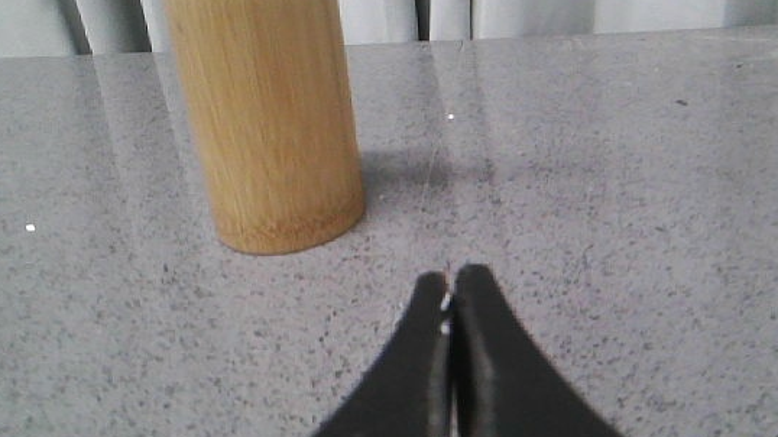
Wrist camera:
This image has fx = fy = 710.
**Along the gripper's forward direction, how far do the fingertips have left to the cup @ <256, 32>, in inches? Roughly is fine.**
8in forward.

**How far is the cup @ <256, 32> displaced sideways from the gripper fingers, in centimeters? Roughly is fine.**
Estimate: 9cm left.

